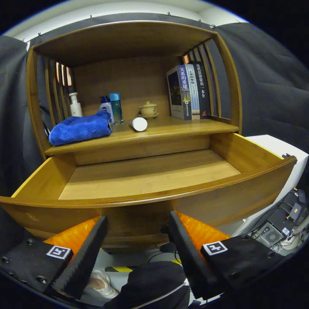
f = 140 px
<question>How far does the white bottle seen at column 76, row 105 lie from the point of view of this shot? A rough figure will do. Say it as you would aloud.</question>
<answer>Forty-eight centimetres</answer>
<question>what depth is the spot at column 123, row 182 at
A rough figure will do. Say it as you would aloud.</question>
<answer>Thirty-four centimetres</answer>
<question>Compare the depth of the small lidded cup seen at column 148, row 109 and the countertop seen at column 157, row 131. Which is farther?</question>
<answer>The small lidded cup</answer>
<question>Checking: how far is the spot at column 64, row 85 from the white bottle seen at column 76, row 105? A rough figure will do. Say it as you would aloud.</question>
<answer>Twelve centimetres</answer>
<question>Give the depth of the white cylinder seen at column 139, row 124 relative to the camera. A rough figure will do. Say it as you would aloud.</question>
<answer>Thirty-seven centimetres</answer>
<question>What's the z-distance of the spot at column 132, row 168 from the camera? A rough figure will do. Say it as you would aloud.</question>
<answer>Forty-one centimetres</answer>
